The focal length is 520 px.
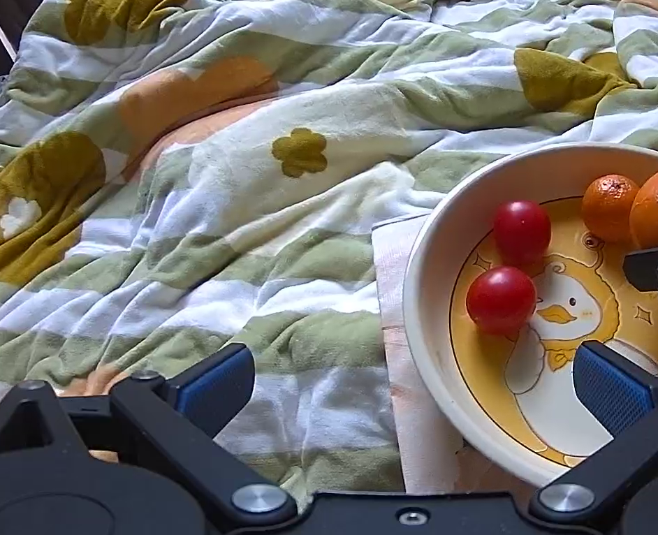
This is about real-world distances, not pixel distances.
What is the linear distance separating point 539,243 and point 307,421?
0.26 m

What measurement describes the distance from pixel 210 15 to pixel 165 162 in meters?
0.25

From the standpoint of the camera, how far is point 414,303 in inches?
8.34

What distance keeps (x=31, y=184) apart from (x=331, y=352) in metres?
0.52

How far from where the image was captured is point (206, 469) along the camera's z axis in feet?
0.24

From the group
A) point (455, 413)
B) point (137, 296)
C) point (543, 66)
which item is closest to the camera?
point (455, 413)

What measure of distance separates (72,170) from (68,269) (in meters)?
0.16

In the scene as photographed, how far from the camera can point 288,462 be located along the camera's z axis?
0.41 m

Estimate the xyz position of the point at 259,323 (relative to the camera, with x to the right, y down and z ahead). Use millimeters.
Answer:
(-64, 52, 476)

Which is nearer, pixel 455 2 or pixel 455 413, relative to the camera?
pixel 455 413

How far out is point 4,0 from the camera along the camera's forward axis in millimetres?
1022

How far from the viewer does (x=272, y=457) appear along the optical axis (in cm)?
41.2

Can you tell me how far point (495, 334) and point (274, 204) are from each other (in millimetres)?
395

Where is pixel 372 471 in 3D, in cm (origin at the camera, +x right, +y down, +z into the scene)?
(2.9, 15.6, 37.7)

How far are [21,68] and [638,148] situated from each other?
883 mm

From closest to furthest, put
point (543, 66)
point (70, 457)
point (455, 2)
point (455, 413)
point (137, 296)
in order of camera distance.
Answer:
point (70, 457), point (455, 413), point (137, 296), point (543, 66), point (455, 2)

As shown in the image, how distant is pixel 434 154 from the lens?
58.6 cm

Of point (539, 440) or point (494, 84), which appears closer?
point (539, 440)

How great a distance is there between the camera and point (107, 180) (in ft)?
2.27

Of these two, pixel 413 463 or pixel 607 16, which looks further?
pixel 607 16

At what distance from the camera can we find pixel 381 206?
0.55 meters

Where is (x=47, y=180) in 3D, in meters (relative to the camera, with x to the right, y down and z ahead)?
(-0.406, -0.113, 0.658)

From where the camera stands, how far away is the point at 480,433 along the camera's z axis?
171 millimetres
